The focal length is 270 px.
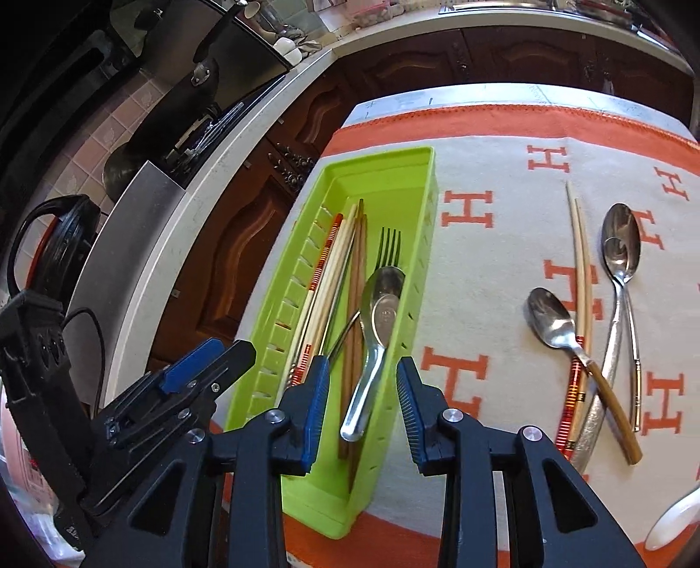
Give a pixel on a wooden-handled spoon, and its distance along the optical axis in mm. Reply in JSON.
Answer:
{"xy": [552, 319], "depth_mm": 144}

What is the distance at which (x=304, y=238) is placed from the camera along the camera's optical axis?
238mm

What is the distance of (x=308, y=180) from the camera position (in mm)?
348

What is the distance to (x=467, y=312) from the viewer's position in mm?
181

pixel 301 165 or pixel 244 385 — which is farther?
pixel 301 165

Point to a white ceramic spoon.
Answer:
(673, 520)

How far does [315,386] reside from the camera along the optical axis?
9.3 cm

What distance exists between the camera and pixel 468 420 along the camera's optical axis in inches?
3.01

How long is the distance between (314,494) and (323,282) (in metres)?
0.179

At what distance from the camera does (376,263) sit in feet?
0.753

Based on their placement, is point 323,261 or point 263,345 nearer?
point 263,345

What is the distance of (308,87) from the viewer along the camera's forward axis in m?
0.463

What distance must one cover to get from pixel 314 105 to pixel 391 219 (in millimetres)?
479

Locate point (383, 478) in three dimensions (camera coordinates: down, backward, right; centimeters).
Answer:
(12.3, -15.4, 1.5)

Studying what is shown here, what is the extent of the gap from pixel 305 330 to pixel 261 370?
5.1 cm

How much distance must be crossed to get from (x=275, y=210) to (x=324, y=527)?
476 millimetres

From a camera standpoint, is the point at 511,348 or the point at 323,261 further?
the point at 323,261

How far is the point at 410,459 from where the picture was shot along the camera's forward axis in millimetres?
154

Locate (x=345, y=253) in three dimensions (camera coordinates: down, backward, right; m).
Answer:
(-0.042, -0.244, -0.016)

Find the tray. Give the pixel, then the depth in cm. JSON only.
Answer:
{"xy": [380, 157], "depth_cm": 23.0}
